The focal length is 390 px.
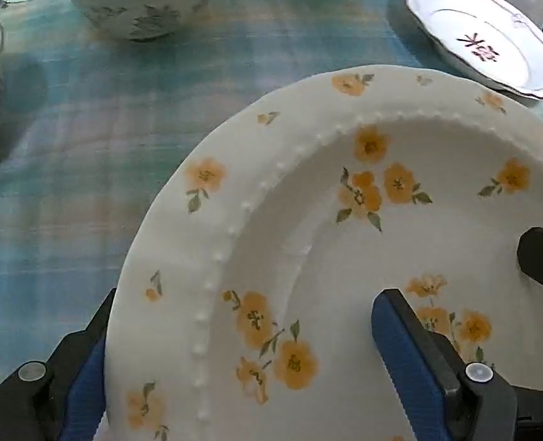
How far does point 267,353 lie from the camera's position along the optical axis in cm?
11.1

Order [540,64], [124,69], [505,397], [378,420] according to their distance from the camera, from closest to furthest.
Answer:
[505,397] < [378,420] < [124,69] < [540,64]

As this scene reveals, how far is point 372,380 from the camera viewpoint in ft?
0.395

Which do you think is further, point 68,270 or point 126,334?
point 68,270

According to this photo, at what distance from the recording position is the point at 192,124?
0.234 metres

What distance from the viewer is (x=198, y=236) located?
10.1 centimetres

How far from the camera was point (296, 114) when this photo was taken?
0.120 m

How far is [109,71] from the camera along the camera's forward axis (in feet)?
0.817

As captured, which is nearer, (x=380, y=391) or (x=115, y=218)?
(x=380, y=391)

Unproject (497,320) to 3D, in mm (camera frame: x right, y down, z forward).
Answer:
(89, 41, 132)

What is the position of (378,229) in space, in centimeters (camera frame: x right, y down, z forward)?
(3.8, 0.4, 13.3)

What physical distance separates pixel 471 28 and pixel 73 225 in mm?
385

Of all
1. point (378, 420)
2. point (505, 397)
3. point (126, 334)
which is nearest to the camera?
point (505, 397)

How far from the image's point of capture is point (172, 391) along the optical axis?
8.5 cm

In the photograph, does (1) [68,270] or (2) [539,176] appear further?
(1) [68,270]

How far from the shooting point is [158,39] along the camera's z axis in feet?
0.878

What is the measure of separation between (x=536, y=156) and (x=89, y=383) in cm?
16.6

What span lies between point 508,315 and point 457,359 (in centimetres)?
6.9

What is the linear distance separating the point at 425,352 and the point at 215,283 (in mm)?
56

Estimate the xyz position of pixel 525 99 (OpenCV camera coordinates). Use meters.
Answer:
(0.232, -0.104, 0.285)

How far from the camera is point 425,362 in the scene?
0.085 metres

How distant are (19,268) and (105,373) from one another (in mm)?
136

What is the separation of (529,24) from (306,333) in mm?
396
